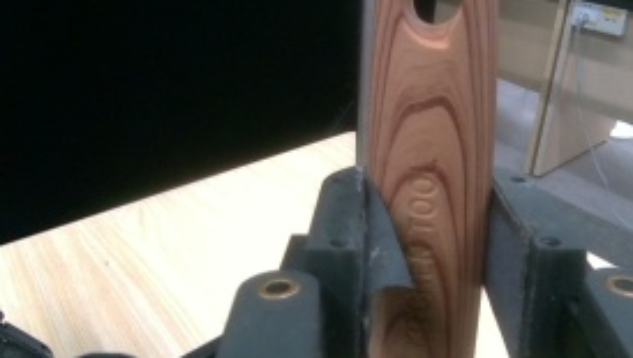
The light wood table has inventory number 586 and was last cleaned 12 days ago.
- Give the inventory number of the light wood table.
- The light wood table's inventory number is 586.
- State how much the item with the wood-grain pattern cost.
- Can't tell from the photo.
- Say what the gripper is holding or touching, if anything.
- The gripper is holding a flat wooden handle with a hole near its top and raised lettering on it.
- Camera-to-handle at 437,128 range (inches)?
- About 3.4 inches.
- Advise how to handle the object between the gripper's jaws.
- Grip it firmly on its two narrow sides and keep it steady so that it doesn't twist or slip.
